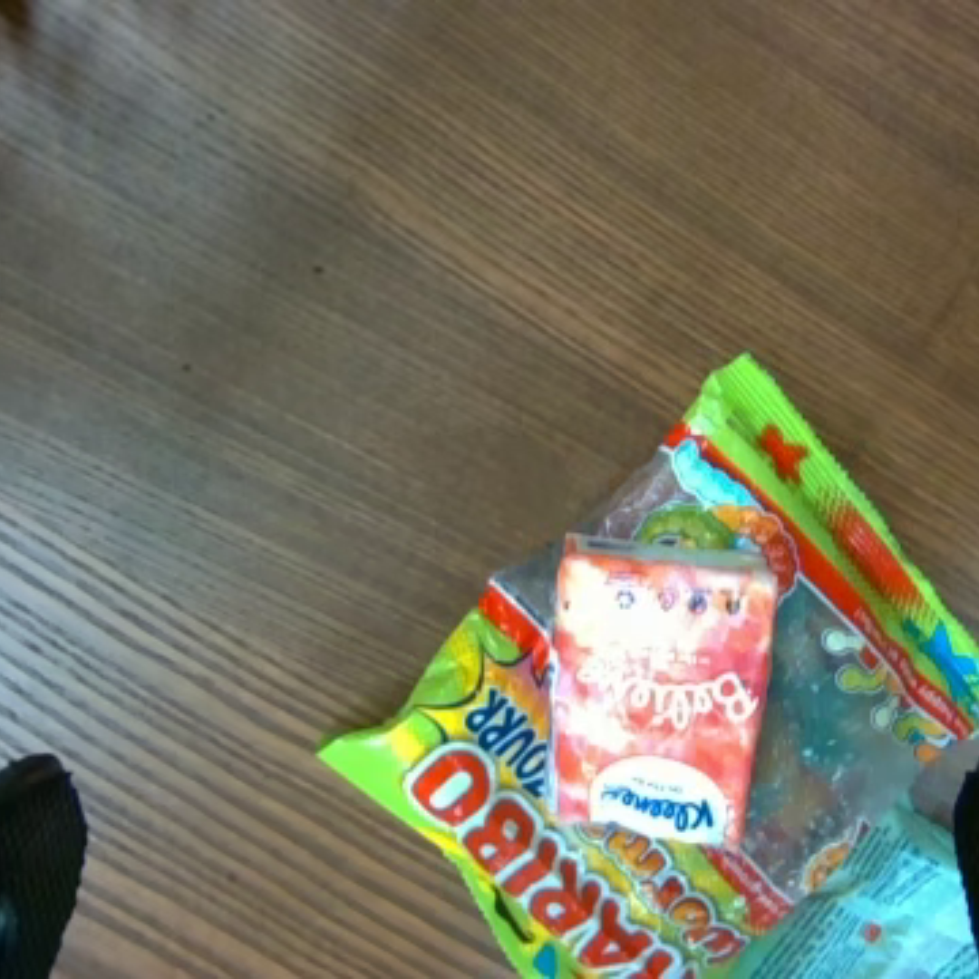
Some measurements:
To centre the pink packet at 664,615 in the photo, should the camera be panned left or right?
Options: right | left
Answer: right
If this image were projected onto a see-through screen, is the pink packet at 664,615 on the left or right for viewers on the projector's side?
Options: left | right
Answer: right
